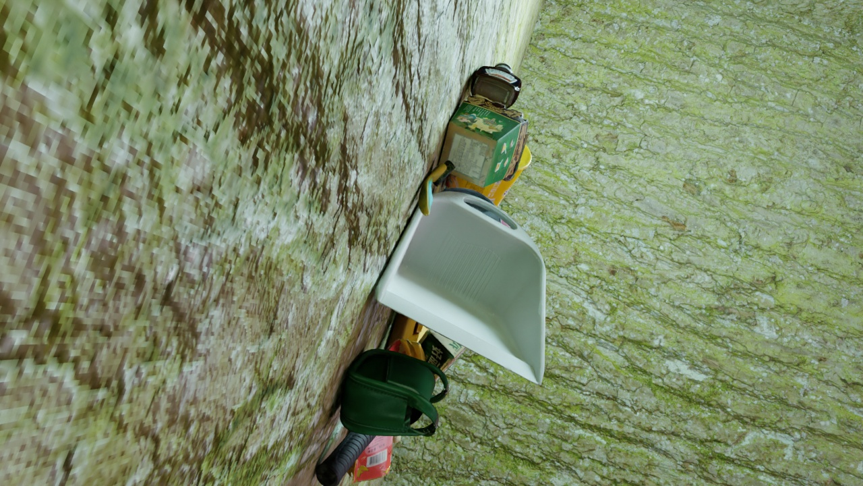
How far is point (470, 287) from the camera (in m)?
0.74
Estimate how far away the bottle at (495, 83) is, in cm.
104.8
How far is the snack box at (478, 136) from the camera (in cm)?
93.7
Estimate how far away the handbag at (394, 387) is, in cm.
73.8
